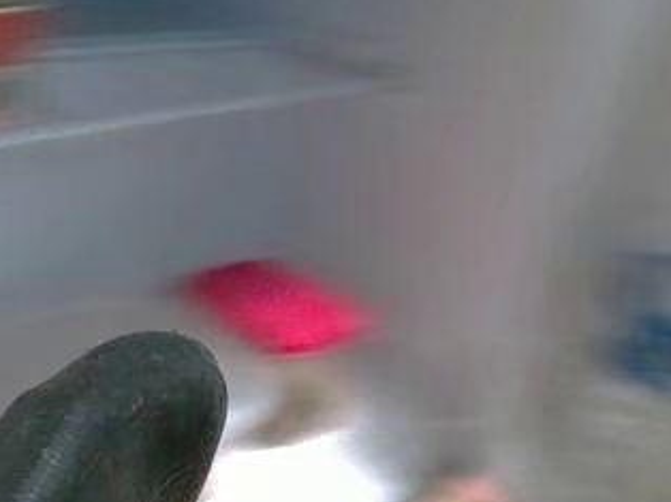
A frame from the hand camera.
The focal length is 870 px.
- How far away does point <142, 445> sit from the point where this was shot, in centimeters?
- 8.0 cm
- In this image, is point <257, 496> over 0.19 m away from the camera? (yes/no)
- yes
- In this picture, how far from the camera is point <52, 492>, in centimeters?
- 6.6 cm
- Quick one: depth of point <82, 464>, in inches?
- 2.7 in
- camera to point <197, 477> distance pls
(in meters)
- 0.096 m
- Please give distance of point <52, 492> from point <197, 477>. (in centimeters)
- 3.1 cm
